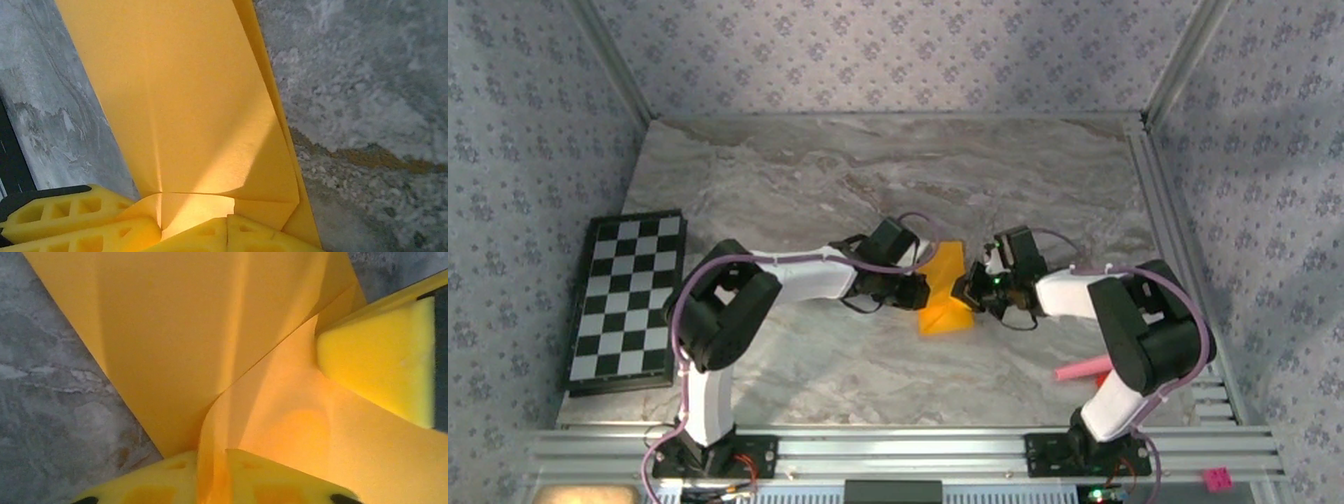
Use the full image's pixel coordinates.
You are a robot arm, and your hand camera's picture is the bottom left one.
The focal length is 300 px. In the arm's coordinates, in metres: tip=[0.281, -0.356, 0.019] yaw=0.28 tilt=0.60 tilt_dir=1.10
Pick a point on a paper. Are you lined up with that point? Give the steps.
Paper: pixel (188, 284)
Spot straight below the gripper: (211, 465)
Error right in the image ≈ -0.007 m
Error up in the image ≈ 0.055 m
Image right, in the arm's axes = (cos(yaw), sin(yaw)) = (cos(0.28), sin(0.28)) = (0.961, 0.276)
Image up, in the arm's axes = (-sin(yaw), cos(yaw)) = (-0.276, 0.961)
Move = error right · image right + error up · image up = -0.007 · (0.961, 0.276) + 0.055 · (-0.276, 0.961) = (-0.022, 0.051) m
New position = tip + move = (0.281, -0.356) + (-0.022, 0.051) = (0.259, -0.305) m
Distance to move = √((-0.022)² + 0.051²) = 0.056 m
Lined up (within 0.02 m)? 0.056 ≥ 0.02, so no
